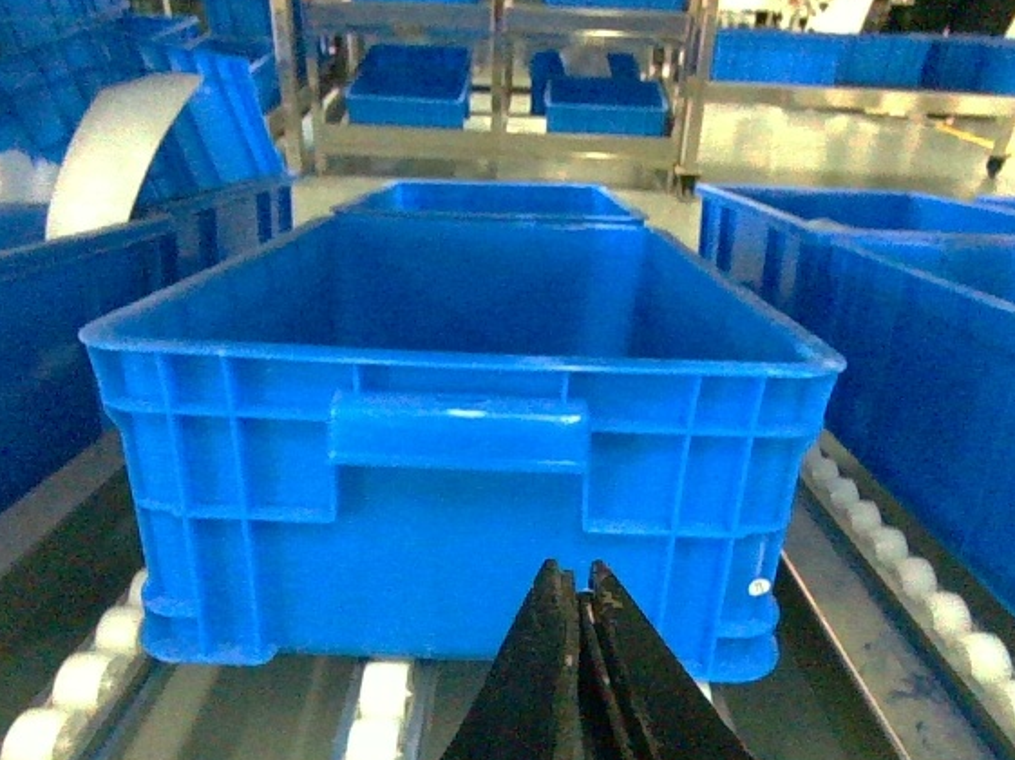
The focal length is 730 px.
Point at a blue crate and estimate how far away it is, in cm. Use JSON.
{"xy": [379, 415], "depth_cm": 27.9}
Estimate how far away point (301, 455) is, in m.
0.301
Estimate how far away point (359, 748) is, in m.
0.309
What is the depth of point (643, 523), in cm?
31.3
